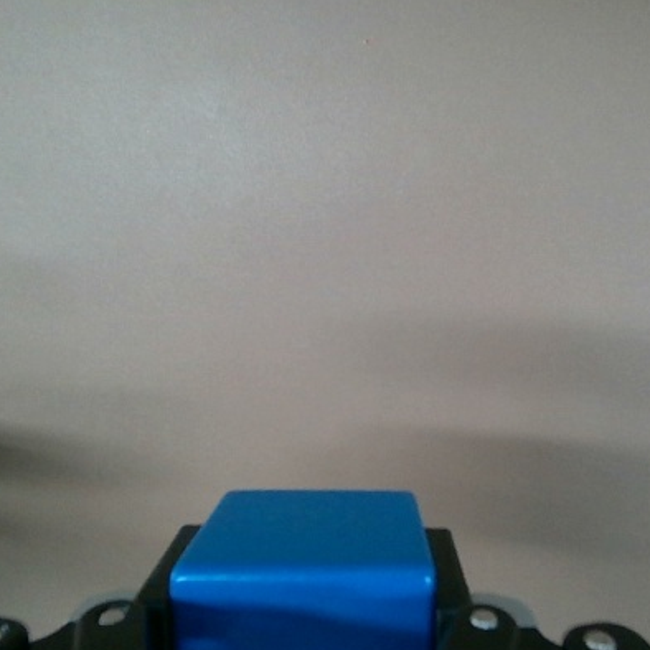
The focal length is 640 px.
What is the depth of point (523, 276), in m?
0.320
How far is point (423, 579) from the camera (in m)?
0.121
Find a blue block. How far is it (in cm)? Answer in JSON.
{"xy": [304, 588], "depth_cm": 12.0}
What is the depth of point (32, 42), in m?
0.321
